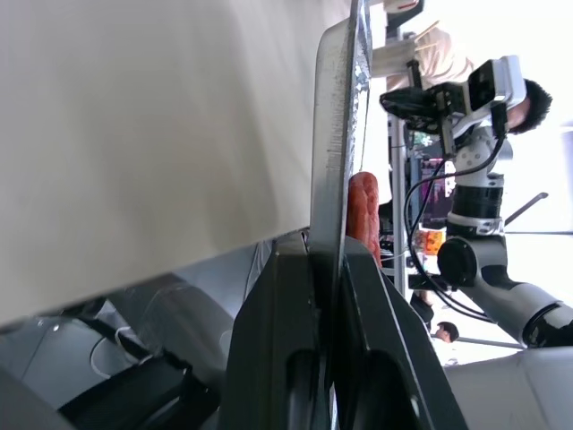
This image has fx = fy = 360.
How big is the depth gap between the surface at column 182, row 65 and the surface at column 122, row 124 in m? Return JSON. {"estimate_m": 0.026}
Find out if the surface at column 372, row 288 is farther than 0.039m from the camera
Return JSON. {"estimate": true}
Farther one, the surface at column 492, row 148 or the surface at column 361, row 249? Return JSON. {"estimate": "surface at column 492, row 148"}
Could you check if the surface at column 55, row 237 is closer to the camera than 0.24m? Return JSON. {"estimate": true}
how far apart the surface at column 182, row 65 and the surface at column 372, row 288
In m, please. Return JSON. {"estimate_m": 0.150}
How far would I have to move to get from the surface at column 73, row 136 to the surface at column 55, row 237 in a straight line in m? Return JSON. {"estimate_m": 0.037}
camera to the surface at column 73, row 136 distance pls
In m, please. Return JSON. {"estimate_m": 0.127}
